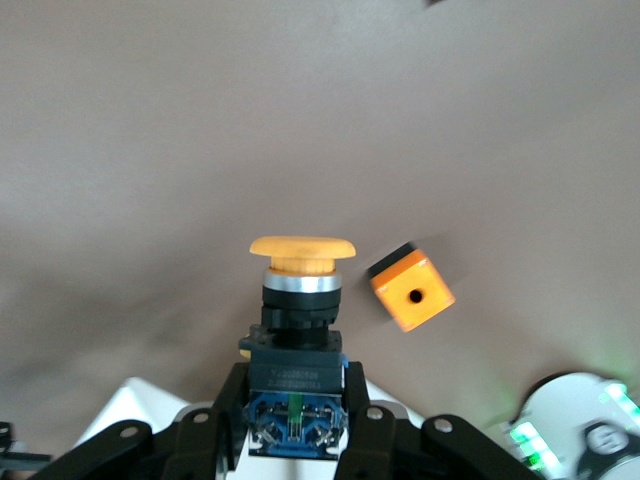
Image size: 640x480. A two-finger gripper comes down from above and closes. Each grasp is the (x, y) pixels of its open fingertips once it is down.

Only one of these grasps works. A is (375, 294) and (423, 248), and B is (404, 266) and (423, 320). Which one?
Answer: A

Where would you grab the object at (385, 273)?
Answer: [[380, 303], [437, 266]]

